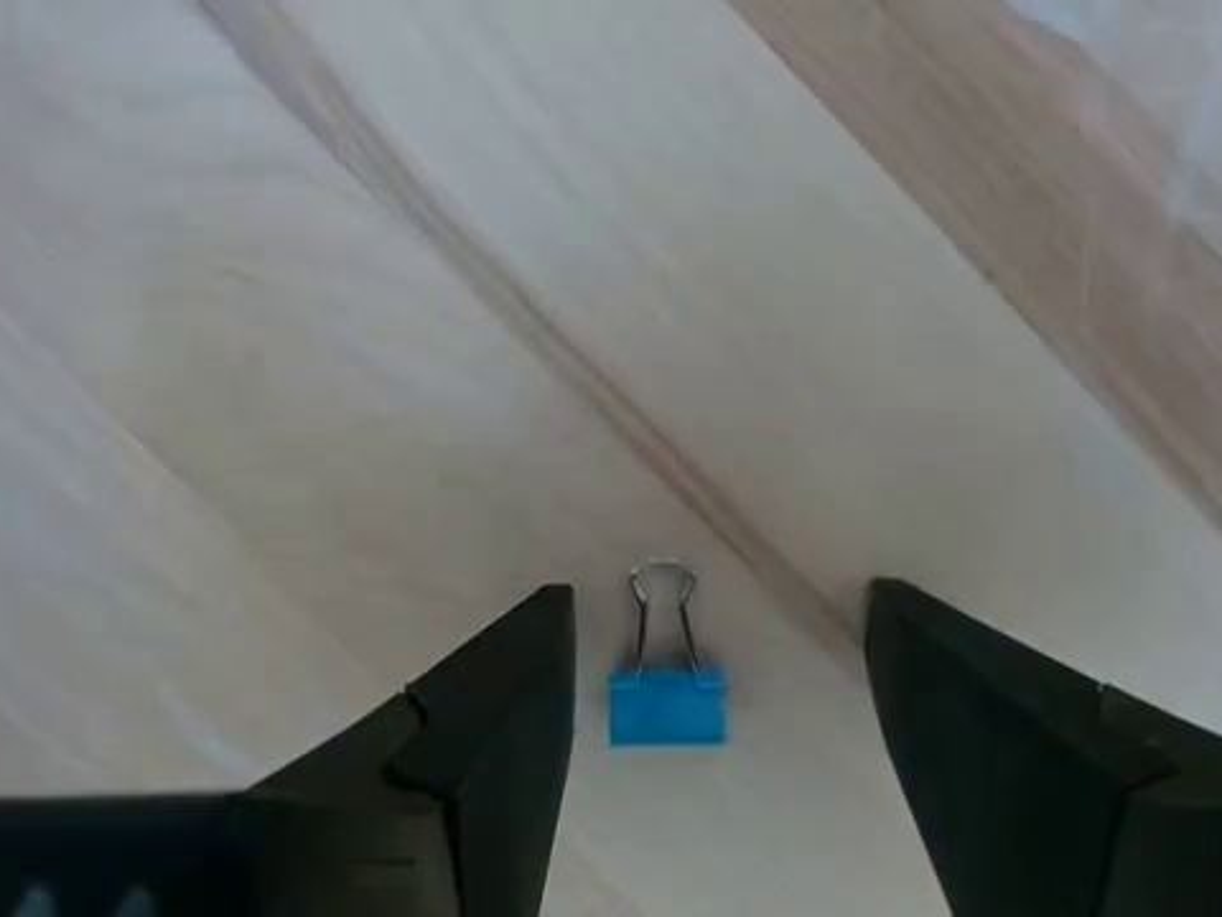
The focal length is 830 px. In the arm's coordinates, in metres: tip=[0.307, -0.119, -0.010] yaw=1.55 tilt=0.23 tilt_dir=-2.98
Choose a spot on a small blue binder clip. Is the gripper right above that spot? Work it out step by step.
Small blue binder clip: at (668, 701)
Where the gripper would land: (714, 610)
Gap right in the image ≈ -0.006 m
Gap up in the image ≈ -0.011 m
Image right, in the arm's axes = (cos(yaw), sin(yaw)) = (cos(1.55), sin(1.55)) = (0.021, 1.000)
Image up, in the arm's axes = (-sin(yaw), cos(yaw)) = (-1.000, 0.021)
Move = gap right × image right + gap up × image up = -0.006 × (0.021, 1.000) + (-0.011) × (-1.000, 0.021) = (0.011, -0.006) m
Goal = tip + move = (0.307, -0.119) + (0.011, -0.006) = (0.318, -0.125) m
Length of the move = √(0.011² + (-0.006)²) = 0.013 m
Lined up (within 0.02 m)? 0.013 < 0.02, so yes
